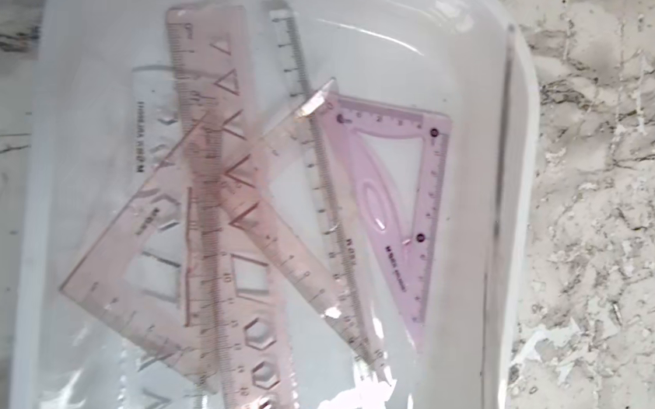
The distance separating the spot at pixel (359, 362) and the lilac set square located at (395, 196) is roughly 3.1 in.
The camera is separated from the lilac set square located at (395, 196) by 10.5 in.
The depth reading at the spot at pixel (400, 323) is 10.8 in.
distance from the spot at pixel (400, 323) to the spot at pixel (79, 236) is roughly 5.6 in
